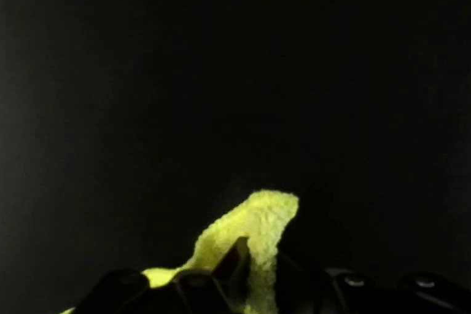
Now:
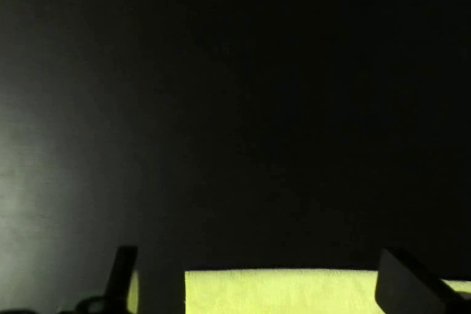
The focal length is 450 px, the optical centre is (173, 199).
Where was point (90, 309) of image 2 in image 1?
on the gripper
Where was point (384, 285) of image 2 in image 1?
on the gripper
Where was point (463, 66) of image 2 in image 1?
[383, 72]
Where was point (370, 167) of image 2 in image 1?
[148, 243]
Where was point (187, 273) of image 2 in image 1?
out of view
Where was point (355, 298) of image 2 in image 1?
out of view
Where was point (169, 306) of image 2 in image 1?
out of view
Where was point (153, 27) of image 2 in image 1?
out of view
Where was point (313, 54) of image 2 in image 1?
out of view
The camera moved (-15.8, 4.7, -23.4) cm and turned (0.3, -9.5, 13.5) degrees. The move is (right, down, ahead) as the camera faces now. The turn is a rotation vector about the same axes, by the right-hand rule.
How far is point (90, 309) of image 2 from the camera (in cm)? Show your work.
Same point in image 1: it moves with the camera, so can't triangulate
Depth by eye ~ 11.3 cm
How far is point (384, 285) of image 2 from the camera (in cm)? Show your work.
Same point in image 1: it moves with the camera, so can't triangulate
Depth by eye ~ 15.7 cm
